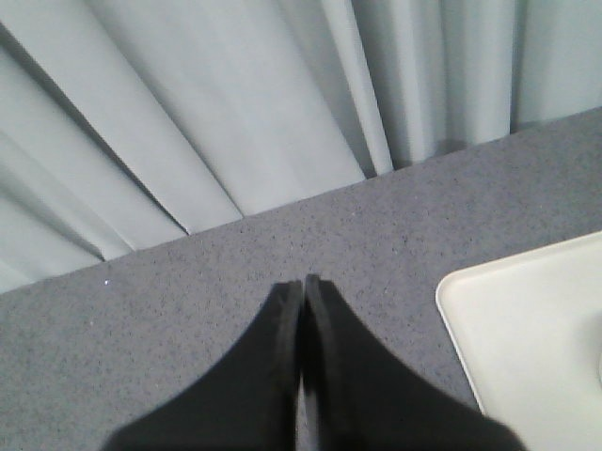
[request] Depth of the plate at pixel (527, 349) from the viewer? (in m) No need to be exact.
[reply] 0.46 meters
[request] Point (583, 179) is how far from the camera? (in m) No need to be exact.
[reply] 0.57 meters
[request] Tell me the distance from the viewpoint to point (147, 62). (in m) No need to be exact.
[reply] 0.52 meters
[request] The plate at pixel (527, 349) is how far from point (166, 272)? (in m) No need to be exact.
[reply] 0.46 meters
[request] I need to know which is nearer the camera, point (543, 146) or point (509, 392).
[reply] point (509, 392)
